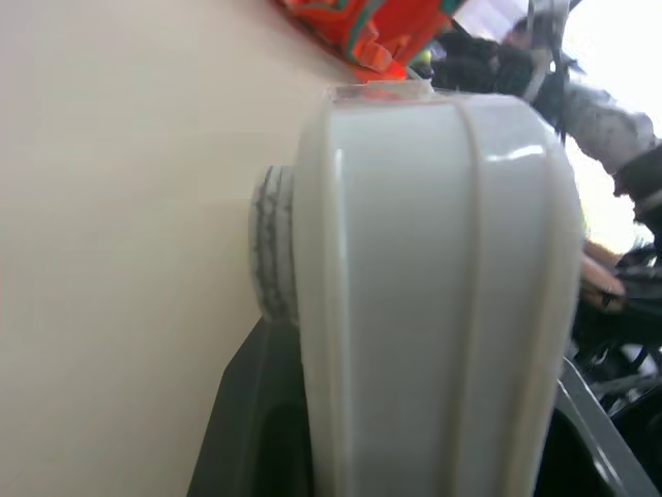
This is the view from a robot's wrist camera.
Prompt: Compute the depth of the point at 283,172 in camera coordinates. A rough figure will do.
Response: 63 millimeters.

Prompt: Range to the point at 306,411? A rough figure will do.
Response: 62 millimeters.

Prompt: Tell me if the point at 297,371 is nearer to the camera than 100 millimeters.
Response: Yes.

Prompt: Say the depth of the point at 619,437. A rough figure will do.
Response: 63 millimeters.

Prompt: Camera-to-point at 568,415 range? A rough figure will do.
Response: 66 millimeters.

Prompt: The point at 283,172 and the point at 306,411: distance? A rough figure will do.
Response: 37 millimeters.

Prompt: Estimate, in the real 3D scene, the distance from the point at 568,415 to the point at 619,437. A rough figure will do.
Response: 7 millimeters.

